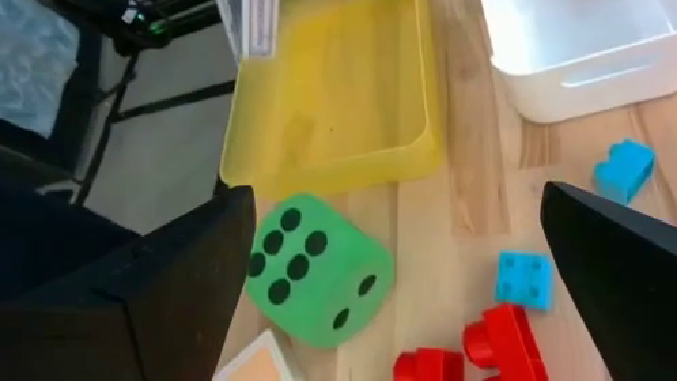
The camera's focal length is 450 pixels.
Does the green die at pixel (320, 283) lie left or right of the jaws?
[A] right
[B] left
B
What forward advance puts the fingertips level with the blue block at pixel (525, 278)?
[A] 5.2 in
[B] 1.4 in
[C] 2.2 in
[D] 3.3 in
A
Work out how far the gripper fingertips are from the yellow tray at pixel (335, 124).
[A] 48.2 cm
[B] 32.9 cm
B
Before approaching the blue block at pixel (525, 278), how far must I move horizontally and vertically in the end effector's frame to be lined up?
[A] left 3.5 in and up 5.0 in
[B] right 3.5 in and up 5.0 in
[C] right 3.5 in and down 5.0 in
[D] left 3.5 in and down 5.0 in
C
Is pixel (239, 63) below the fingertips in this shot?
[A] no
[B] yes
A
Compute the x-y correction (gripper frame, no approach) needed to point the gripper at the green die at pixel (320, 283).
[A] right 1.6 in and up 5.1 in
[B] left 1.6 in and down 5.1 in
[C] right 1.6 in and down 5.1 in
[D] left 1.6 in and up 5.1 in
B
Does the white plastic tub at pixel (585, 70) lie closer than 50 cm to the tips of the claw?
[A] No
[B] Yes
B
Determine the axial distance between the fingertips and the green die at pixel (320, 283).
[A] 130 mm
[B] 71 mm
A
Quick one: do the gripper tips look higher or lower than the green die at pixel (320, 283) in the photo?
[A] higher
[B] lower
A
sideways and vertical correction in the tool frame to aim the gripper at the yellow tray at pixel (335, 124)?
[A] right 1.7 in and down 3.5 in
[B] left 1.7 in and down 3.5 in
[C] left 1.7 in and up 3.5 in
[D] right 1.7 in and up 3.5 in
B
